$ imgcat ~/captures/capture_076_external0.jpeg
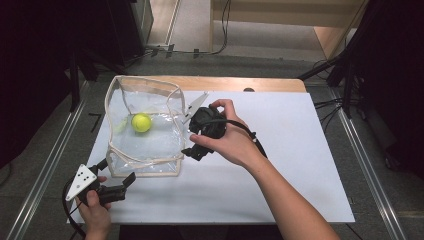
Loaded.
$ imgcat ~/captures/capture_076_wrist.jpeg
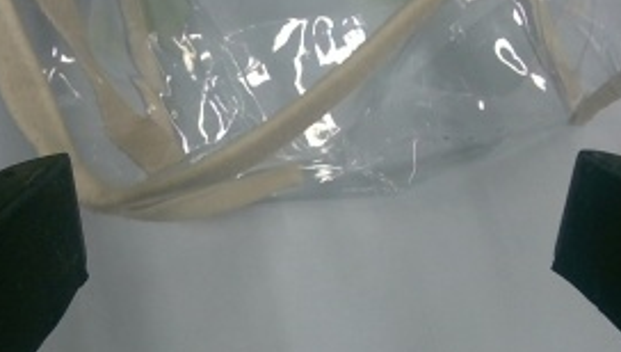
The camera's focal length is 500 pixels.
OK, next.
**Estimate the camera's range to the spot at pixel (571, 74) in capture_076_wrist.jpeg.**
311 mm

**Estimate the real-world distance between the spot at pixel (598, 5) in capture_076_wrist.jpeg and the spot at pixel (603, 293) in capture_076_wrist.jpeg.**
314 mm

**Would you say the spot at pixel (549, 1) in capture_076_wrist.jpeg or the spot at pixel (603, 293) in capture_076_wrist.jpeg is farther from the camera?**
the spot at pixel (549, 1) in capture_076_wrist.jpeg

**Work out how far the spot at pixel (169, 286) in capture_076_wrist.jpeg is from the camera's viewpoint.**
252 mm

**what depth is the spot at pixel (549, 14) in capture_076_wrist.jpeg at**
322 mm

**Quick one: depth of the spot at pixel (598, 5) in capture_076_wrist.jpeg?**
333 mm

